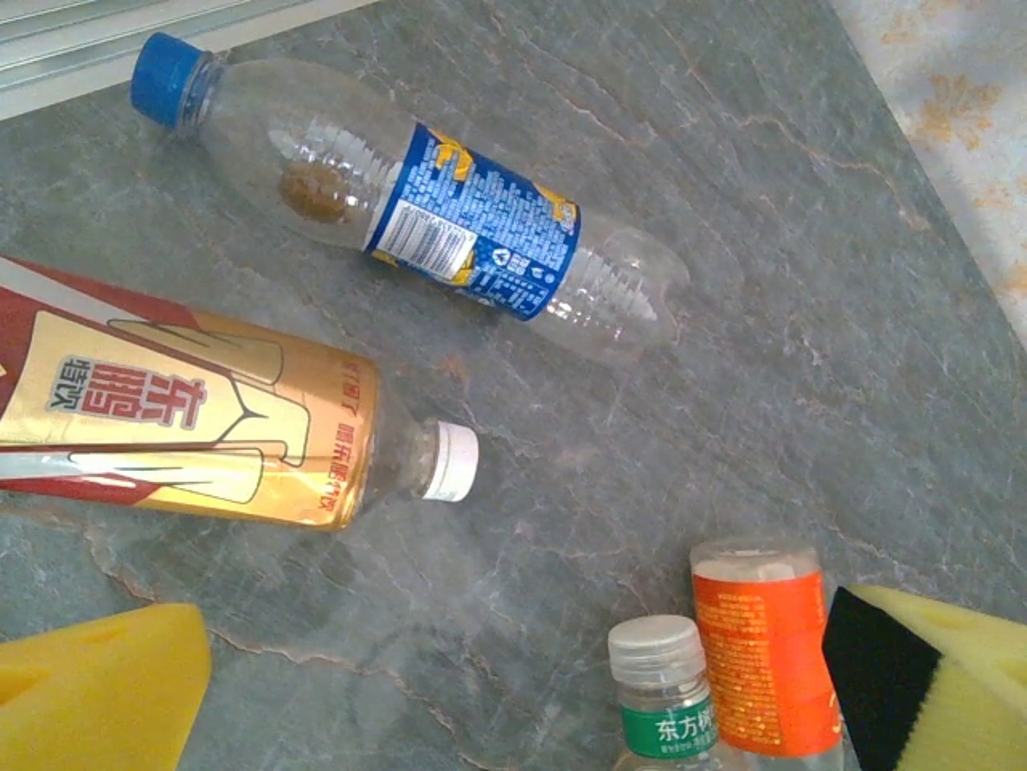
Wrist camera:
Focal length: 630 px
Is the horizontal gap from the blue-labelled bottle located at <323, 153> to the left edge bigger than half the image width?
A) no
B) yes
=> A
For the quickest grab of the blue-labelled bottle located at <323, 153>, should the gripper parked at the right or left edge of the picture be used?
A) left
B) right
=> A
